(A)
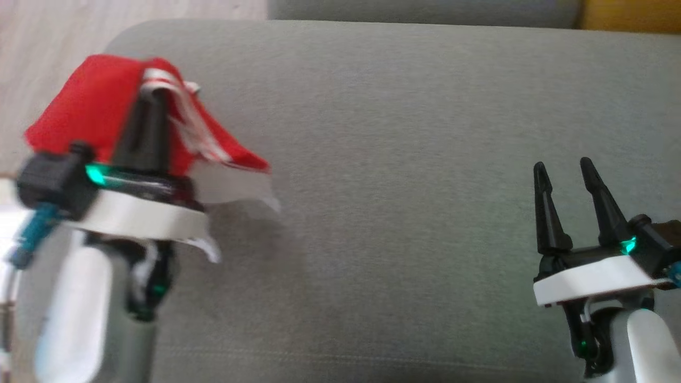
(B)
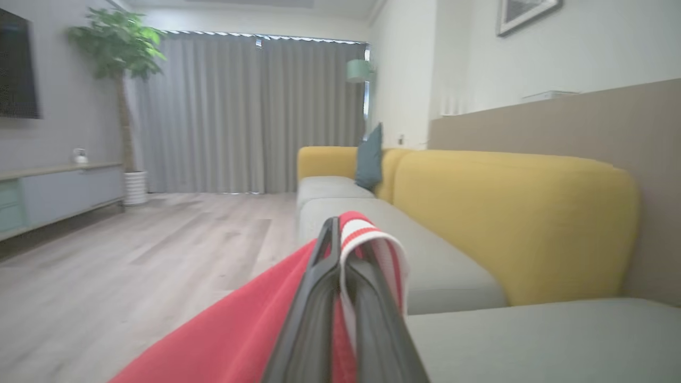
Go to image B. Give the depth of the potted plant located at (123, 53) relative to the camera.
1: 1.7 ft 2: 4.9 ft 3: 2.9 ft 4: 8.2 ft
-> 4
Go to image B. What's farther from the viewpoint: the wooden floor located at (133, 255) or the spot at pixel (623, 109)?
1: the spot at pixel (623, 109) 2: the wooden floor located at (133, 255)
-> 2
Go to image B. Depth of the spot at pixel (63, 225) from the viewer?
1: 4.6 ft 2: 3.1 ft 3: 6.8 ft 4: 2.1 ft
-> 3
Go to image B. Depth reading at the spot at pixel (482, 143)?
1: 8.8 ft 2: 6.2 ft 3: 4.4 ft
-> 3
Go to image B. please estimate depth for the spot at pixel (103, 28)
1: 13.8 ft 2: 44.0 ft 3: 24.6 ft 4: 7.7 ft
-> 4
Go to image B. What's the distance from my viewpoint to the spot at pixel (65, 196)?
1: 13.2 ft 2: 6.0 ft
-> 2
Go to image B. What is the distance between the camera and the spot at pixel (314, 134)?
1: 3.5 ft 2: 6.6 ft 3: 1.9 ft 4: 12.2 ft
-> 4
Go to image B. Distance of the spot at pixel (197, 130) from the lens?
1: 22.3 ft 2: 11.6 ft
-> 2
